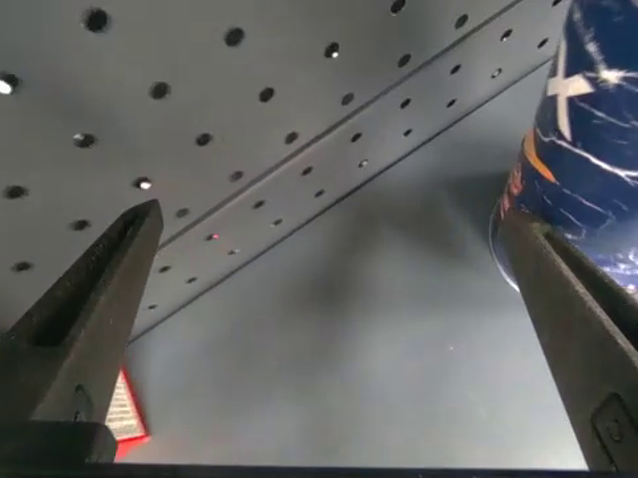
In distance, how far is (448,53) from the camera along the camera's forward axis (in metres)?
0.173

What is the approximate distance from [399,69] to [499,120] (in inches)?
3.03

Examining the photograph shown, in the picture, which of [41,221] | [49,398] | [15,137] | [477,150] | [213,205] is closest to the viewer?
[49,398]

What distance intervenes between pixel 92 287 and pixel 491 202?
17.2cm

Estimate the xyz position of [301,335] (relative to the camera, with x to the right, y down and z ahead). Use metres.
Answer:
(-0.008, 0.045, 0.203)

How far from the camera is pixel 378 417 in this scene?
184mm

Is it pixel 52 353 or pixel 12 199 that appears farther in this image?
pixel 12 199

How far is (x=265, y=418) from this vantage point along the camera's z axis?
0.635 feet

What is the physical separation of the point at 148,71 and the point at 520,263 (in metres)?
0.110

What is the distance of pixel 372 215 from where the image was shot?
0.214m

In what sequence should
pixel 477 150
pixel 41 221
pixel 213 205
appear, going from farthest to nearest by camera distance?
pixel 477 150
pixel 213 205
pixel 41 221

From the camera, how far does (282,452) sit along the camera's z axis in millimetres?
187

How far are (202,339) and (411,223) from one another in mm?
116

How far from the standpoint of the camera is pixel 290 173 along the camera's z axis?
18.1cm

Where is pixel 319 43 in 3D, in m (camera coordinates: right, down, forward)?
(0.000, -0.061, 0.137)

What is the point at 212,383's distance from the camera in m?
0.205

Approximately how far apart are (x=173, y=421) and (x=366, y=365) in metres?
0.095

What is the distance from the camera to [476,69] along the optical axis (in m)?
0.191

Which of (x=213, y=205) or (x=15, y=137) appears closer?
(x=15, y=137)

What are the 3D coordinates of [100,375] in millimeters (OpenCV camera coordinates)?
(-44, 28, 86)

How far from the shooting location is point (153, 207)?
118 millimetres

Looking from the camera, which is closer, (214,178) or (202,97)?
(202,97)

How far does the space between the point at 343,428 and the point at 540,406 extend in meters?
0.078
